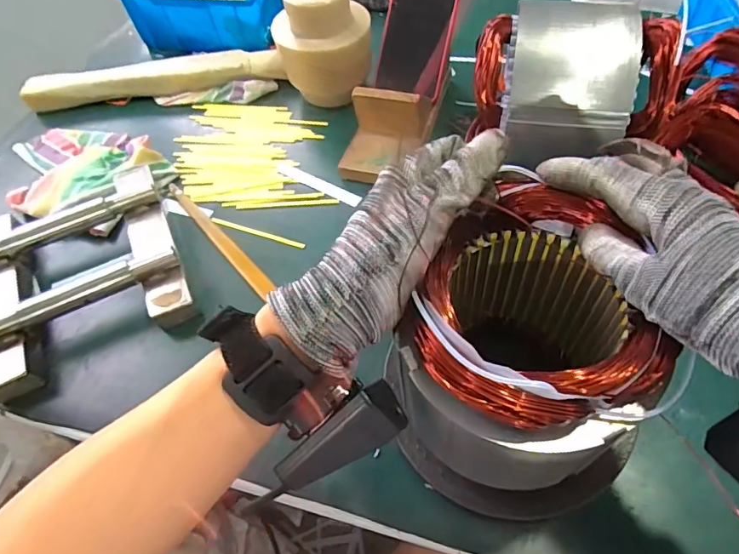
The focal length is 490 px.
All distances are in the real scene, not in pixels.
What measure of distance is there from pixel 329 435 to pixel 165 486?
0.079 metres

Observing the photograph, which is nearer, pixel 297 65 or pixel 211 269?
pixel 211 269

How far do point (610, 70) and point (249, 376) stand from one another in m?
0.366

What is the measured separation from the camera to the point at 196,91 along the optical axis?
64.4cm

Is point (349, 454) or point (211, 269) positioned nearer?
point (349, 454)

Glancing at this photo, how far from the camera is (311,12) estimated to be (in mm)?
541

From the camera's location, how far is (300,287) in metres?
0.234

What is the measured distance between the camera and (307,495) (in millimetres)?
362

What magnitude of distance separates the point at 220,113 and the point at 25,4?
1184mm

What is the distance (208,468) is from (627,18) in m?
0.456

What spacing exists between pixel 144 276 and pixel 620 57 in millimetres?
450

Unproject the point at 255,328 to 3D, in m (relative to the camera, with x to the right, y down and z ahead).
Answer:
(-0.054, 0.025, 0.240)

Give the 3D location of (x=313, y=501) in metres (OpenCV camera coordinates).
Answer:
(-0.040, 0.164, 0.359)

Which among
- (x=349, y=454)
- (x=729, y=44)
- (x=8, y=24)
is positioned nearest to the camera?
(x=349, y=454)

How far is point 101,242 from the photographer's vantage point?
1.745 feet

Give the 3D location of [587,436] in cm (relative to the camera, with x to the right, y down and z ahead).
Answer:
(10.8, 7.9, 23.3)

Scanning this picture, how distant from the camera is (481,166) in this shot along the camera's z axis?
24.0cm

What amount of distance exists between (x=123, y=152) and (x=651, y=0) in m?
0.727

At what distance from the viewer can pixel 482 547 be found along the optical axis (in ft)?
1.102

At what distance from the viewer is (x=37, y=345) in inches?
17.71

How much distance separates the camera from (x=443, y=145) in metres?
0.267

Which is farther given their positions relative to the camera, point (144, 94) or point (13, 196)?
point (144, 94)

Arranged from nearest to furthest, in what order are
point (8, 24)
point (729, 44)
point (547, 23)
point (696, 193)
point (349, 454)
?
point (696, 193) < point (349, 454) < point (547, 23) < point (729, 44) < point (8, 24)
